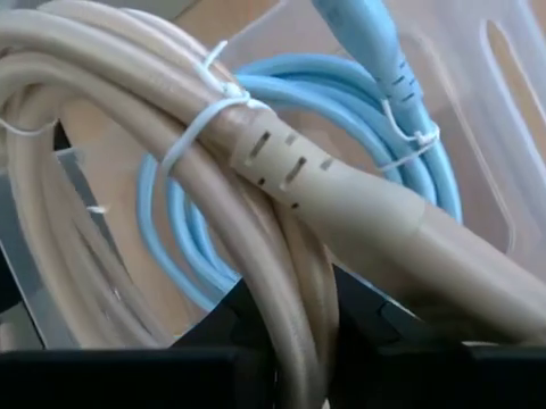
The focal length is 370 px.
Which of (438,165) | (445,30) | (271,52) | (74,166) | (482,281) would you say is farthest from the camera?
(74,166)

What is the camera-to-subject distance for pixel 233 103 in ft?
0.203

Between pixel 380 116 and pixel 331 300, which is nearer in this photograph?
pixel 331 300

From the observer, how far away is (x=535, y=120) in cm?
15.3

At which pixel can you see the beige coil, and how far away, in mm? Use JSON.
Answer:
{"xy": [291, 298], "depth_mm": 64}

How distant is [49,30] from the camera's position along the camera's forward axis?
63 millimetres

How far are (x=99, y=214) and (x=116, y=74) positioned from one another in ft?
0.675

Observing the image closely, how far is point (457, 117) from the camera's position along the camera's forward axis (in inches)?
6.42

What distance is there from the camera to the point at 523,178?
0.519 feet

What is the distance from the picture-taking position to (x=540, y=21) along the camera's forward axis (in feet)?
0.483

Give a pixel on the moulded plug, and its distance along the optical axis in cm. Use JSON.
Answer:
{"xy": [346, 205], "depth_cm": 5.8}

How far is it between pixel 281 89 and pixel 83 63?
7.3cm

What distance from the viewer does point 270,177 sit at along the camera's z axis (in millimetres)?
61

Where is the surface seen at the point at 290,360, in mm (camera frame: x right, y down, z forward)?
(3, 27, 64)

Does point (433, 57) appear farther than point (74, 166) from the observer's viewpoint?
No

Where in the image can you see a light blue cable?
[346,102]

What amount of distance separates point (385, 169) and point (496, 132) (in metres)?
0.069

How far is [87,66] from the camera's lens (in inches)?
2.52

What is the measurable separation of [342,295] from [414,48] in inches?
5.24

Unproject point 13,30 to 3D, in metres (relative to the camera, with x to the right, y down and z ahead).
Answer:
(-0.048, -0.032, 0.066)
